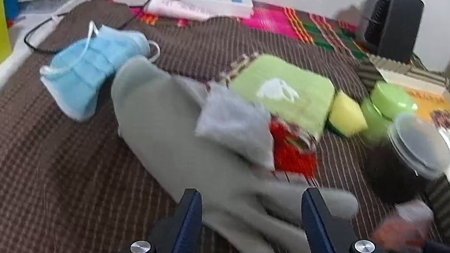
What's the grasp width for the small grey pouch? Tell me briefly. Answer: Roughly 4.8 centimeters.
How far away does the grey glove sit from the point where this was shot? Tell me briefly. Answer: Approximately 16.6 centimeters.
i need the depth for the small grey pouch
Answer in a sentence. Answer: I'd estimate 15.6 centimeters.
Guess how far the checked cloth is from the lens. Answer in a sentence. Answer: It's about 14.9 centimeters away.
